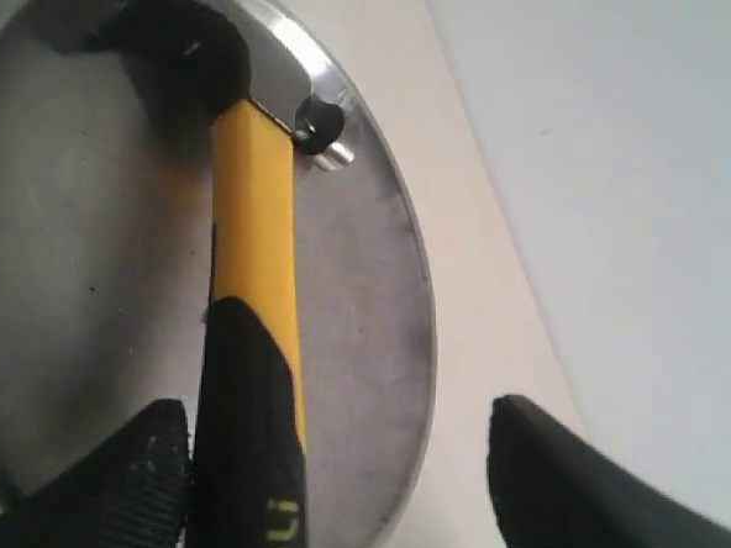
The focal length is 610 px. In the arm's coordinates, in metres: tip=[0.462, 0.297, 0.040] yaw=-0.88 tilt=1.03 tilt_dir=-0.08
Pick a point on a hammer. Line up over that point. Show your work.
Hammer: pixel (216, 48)
Where the gripper would land: (342, 444)
Offset right in the picture ≈ -0.004 m
Offset up in the picture ≈ 0.111 m
Picture right, in the arm's axes = (cos(yaw), sin(yaw)) = (cos(-0.88), sin(-0.88)) = (0.637, -0.771)
Picture up, in the arm's axes = (-sin(yaw), cos(yaw)) = (0.771, 0.637)
Move = offset right × picture right + offset up × picture up = -0.004 × (0.637, -0.771) + 0.111 × (0.771, 0.637) = (0.083, 0.074) m
Target = tip + move = (0.462, 0.297) + (0.083, 0.074) = (0.545, 0.371) m
Distance to move = √(0.083² + 0.074²) = 0.111 m
Already lined up (within 0.02 m)? 0.111 ≥ 0.02, so no
